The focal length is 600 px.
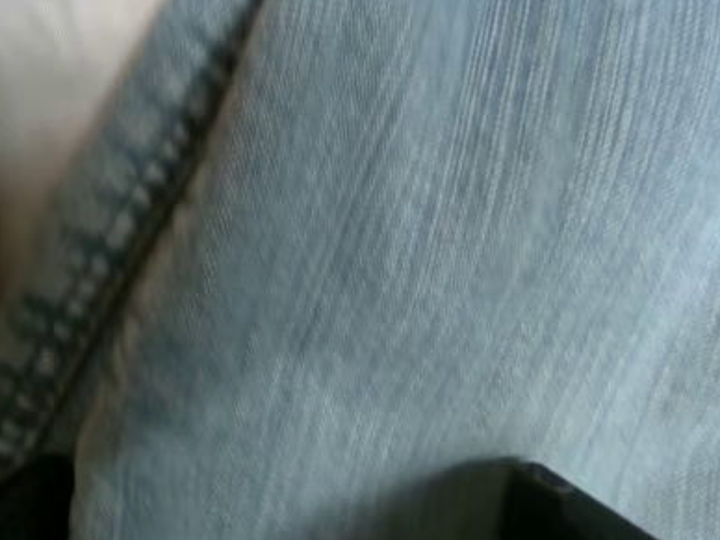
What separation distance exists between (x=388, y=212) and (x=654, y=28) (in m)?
0.049

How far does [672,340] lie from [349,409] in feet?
0.167

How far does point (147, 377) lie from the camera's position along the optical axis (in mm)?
81

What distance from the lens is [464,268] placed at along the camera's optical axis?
0.293 feet

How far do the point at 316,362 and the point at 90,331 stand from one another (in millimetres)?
32

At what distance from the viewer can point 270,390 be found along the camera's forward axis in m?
0.085

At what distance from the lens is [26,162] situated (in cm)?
8.7

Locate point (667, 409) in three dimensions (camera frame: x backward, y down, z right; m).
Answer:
(-0.098, 0.022, 0.047)

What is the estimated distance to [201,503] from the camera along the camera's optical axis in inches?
3.23

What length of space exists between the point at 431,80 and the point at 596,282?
0.039 metres

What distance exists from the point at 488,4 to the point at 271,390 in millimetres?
63

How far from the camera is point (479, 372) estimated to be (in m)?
0.091

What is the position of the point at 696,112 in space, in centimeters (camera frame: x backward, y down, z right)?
(-9.5, -2.4, 5.0)

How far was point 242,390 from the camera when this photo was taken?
0.275 ft

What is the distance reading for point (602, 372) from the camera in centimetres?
9.5

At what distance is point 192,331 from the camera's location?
8.1 cm

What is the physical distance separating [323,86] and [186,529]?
65mm

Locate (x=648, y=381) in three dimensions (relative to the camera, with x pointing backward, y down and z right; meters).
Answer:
(-0.097, 0.017, 0.044)
